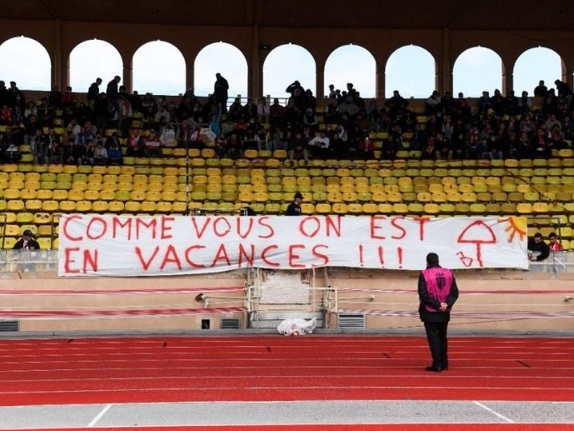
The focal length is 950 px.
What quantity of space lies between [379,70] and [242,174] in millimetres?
10415

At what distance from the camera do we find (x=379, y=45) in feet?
114

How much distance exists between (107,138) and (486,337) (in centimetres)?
1391

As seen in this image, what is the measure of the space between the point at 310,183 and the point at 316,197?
3.19ft

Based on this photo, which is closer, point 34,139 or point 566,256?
point 566,256

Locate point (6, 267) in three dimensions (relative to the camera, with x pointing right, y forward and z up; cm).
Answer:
(-515, 1750, -95)

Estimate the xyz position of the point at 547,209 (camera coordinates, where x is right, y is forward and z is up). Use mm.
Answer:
(6615, 23922, 148)

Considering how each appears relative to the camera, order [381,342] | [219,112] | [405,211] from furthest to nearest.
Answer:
[219,112] > [405,211] > [381,342]

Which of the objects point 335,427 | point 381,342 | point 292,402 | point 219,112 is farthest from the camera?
point 219,112

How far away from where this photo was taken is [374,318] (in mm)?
17828

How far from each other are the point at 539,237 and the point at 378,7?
15.4 m

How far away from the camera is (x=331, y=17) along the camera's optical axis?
108 feet

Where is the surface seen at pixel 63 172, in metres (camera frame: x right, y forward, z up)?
(-5.99, 25.59, 1.14)

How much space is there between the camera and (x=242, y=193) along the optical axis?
24756 millimetres

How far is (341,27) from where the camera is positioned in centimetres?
3446

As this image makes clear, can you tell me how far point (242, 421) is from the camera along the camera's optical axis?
27.6 feet

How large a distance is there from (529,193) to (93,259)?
41.2 ft

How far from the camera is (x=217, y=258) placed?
18107 millimetres

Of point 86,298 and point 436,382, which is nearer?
point 436,382

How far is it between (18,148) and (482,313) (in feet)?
50.0

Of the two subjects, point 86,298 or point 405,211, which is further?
point 405,211

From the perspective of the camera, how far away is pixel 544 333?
17226mm

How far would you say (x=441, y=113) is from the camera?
3006 cm
